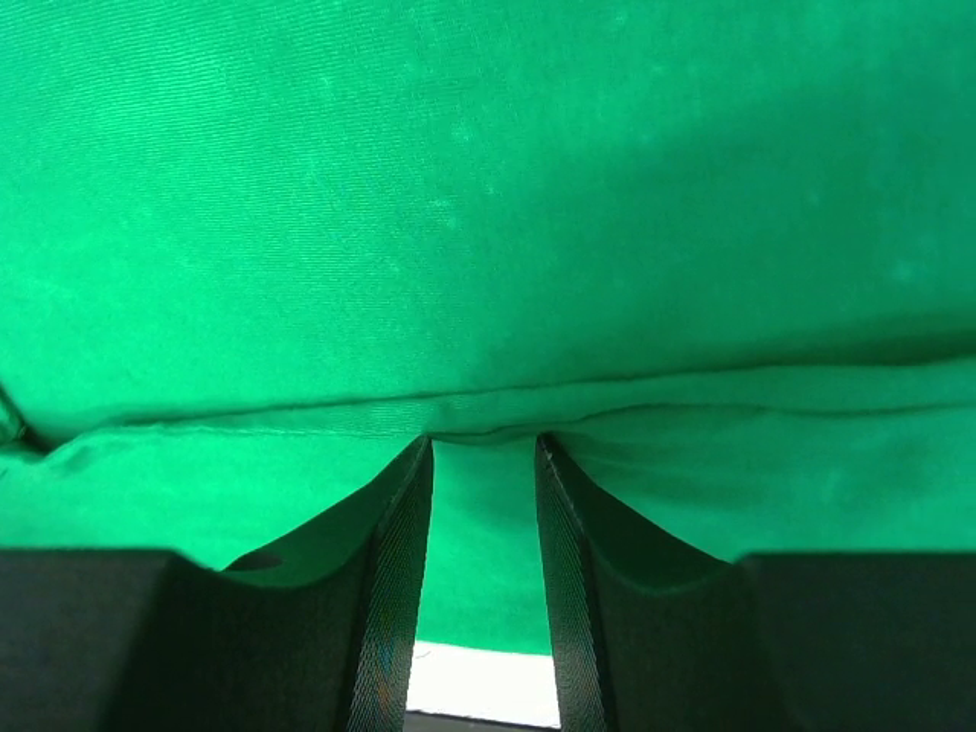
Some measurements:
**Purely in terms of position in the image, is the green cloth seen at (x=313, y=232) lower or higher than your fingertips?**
The green cloth seen at (x=313, y=232) is higher in the image.

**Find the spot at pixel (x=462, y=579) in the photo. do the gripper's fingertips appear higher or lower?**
The gripper's fingertips are higher in the photo.

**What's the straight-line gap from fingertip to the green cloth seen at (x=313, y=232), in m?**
The fingertips are 0.065 meters from the green cloth seen at (x=313, y=232).

